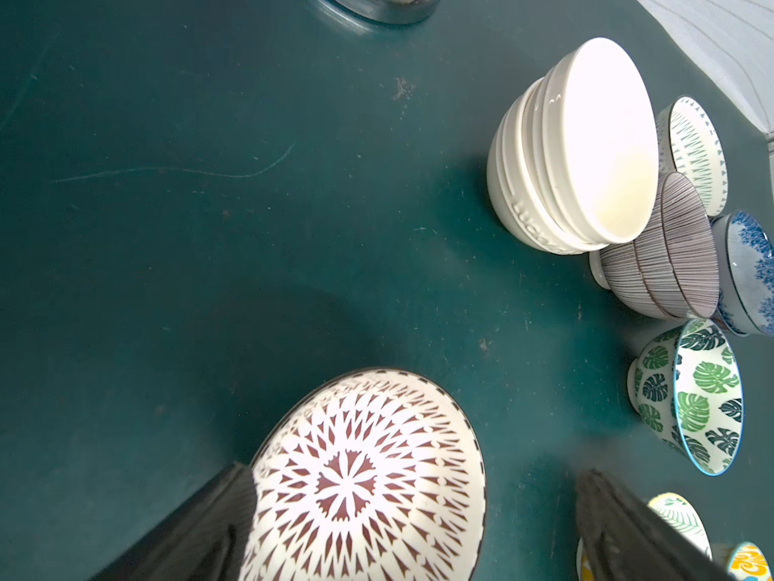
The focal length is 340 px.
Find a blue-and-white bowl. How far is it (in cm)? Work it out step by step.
Position in the image: (760, 268)
Endpoints: (748, 213), (749, 334)
Span in the image = √((749 − 748)² + (334 − 213)²) = 121 px
Actual span ≈ 11.7 cm
Depth = focal length × actual span / span in the image = 340 × 11.7 / 121 = 32.9 cm
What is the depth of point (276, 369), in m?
0.178
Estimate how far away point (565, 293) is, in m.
0.291
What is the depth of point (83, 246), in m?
0.147
